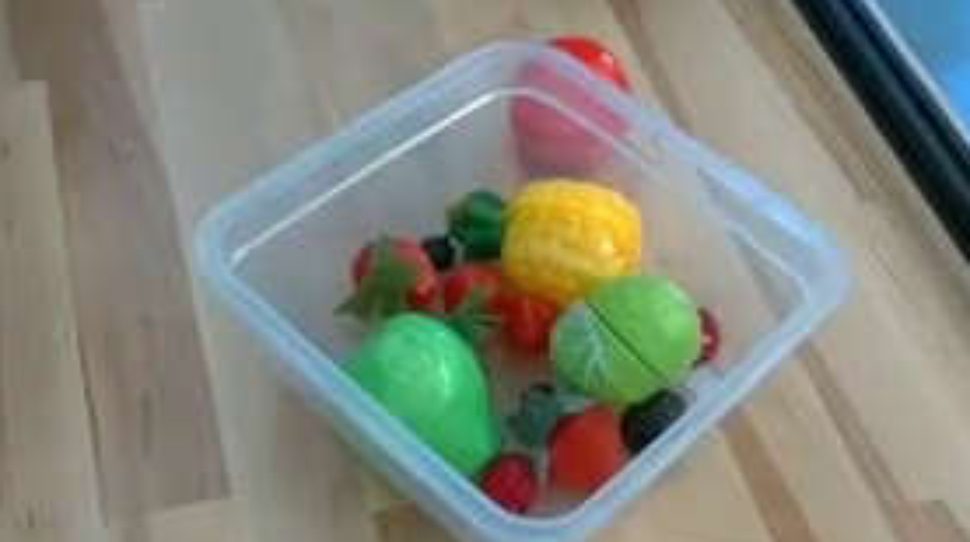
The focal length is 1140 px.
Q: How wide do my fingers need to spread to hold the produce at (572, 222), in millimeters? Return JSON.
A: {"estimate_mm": 50}
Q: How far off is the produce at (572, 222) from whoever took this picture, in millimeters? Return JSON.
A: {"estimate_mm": 415}
